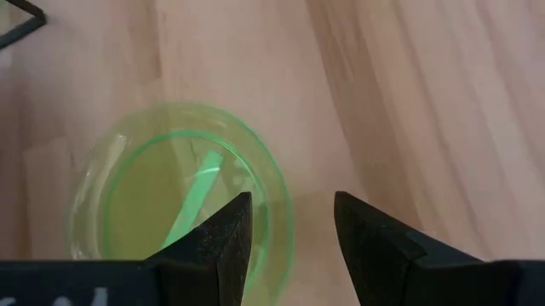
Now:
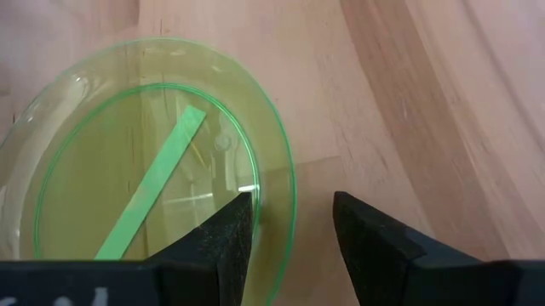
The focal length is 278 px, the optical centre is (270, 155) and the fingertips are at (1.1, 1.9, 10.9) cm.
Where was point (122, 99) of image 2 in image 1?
[156, 146]
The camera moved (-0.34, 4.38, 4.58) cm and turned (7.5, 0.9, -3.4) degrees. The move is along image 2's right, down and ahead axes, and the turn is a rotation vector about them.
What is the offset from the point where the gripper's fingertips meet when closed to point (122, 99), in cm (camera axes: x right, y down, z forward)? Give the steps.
Match in image 1: (156, 146)
Lens distortion: small
Corrected for the turn = (156, 146) rotated by (-7.5, -0.9, 3.4) degrees = (150, 176)
Disparity in y = 176 − 99 = 77 px
Pixels from centre = 176 − 155 = 21 px
Depth = (focal length × move down − pixels from centre × move ahead) / disparity = (278 × 4.38 − 21 × 4.58) / 77 = (1217.64 − 96.18) / 77 = 1121.46 / 77 = 14.6 cm
Right of the camera = (x − centre x) × depth / focal length = (122 − 270) × 14.6 / 278 = -7.8 cm
Down from the camera = (y − centre y) × depth / focal length = (99 − 155) × 14.6 / 278 = -2.9 cm
From the fingertips = (right, down, depth) − fingertips = (-7.8, -2.9, 14.6) − (1.1, 1.9, 10.9) = (-8.9, -4.8, 3.7) cm
Between the fingers? no
